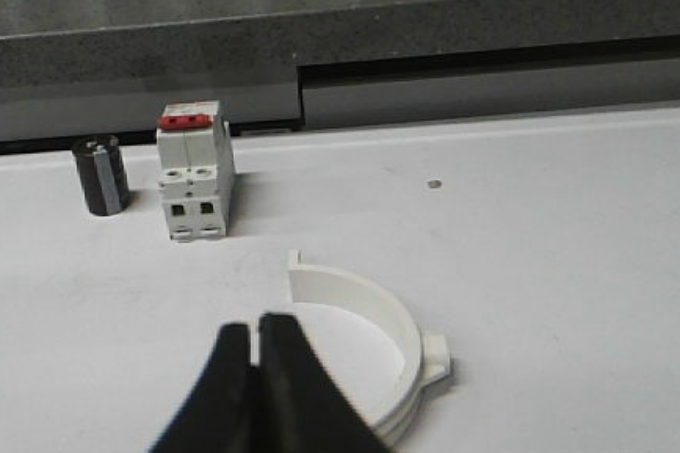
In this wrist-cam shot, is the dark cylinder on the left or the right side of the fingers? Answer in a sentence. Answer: The lateral correction needed for the dark cylinder is to the left.
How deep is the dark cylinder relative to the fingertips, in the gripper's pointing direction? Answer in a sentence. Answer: Depth-wise, along the approach, the dark cylinder lies in front of the fingers by 36.0 centimetres.
